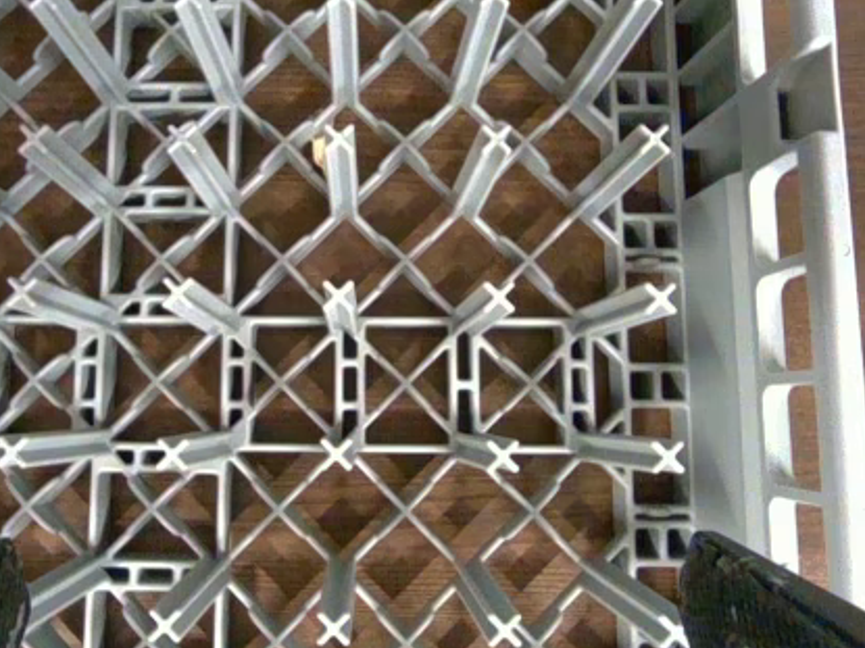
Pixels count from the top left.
Prompt: Moving forward 0.4 metres along where it's aimed, does the hand stay short of the grey dishwasher rack near (338, 355)? Write 1 for yes and 0 for no.
Response: 0

Prompt: left/right distance from the fingertips to the grey dishwasher rack near (338, 355)
Reply in plain English.
Response: The left/right displacement of the grey dishwasher rack near (338, 355) relative to the tool tip is 0.008 metres to the left.

